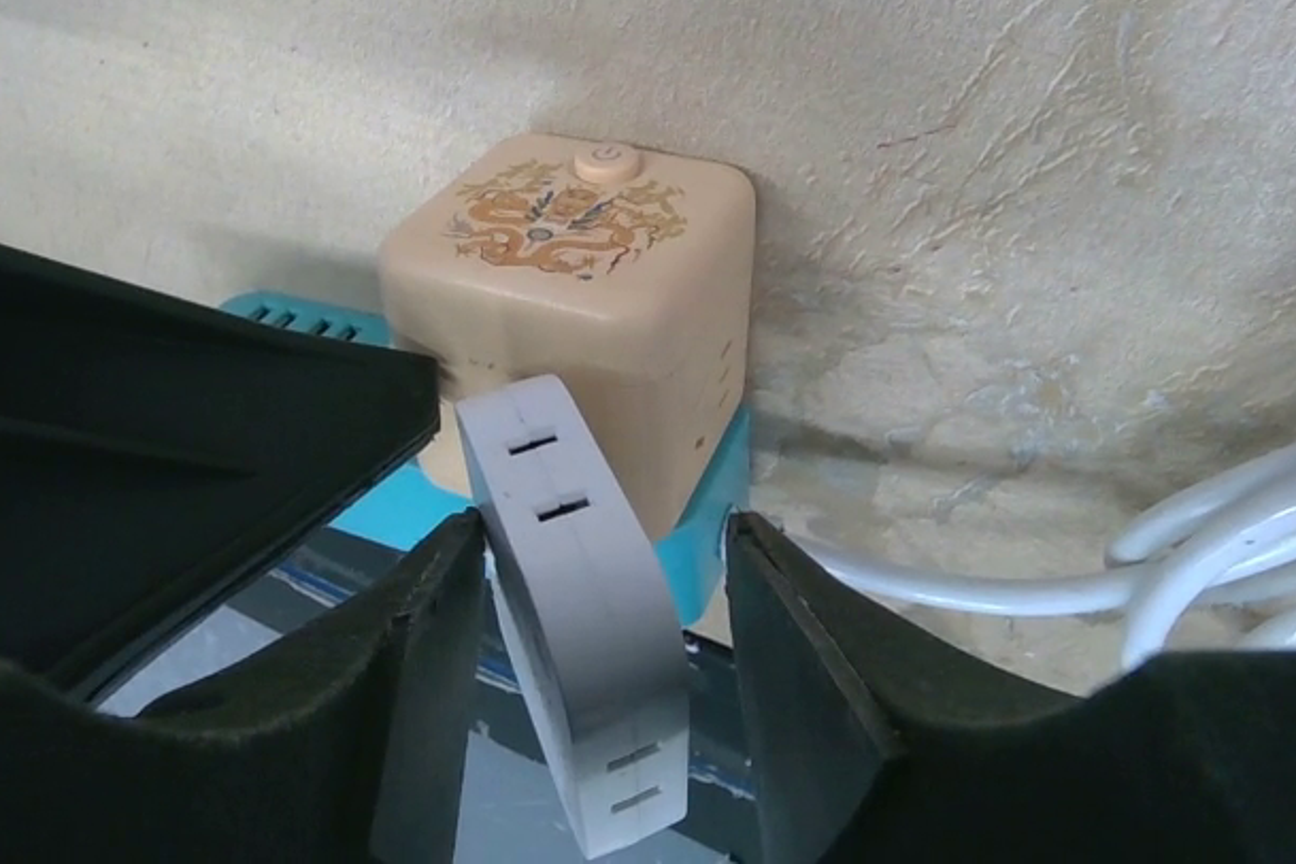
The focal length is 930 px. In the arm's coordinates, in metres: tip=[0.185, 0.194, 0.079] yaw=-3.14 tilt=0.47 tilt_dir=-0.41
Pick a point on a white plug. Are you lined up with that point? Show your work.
White plug: pixel (592, 635)
Spot straight below the gripper: (641, 478)
Gap right in the image ≈ 0.012 m, ignoring height (the point only appears left of the landing spot because of the viewpoint)
Gap up in the image ≈ 0.014 m, ignoring height (the point only appears below the landing spot because of the viewpoint)
Image right, in the arm's axes = (cos(yaw), sin(yaw)) = (cos(-3.14), sin(-3.14)) = (-1.000, -0.002)
Image up, in the arm's axes = (-sin(yaw), cos(yaw)) = (0.002, -1.000)
Move = gap right × image right + gap up × image up = 0.012 × (-1.000, -0.002) + 0.014 × (0.002, -1.000) = (-0.012, -0.014) m
Target = tip + move = (0.185, 0.194) + (-0.012, -0.014) = (0.173, 0.180) m
Distance to move = √((-0.012)² + (-0.014)²) = 0.018 m
Lined up (within 0.02 m)? 0.018 < 0.02, so yes
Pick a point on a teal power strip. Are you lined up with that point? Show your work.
Teal power strip: pixel (405, 507)
Spot straight below the gripper: (641, 478)
Gap right in the image ≈ -0.064 m
Gap up in the image ≈ -0.044 m
Image right, in the arm's axes = (cos(yaw), sin(yaw)) = (cos(-3.14), sin(-3.14)) = (-1.000, -0.002)
Image up, in the arm's axes = (-sin(yaw), cos(yaw)) = (0.002, -1.000)
Move = gap right × image right + gap up × image up = -0.064 × (-1.000, -0.002) + (-0.044) × (0.002, -1.000) = (0.064, 0.044) m
Target = tip + move = (0.185, 0.194) + (0.064, 0.044) = (0.249, 0.238) m
Distance to move = √(0.064² + 0.044²) = 0.078 m
Lined up (within 0.02 m)? 0.078 ≥ 0.02, so no
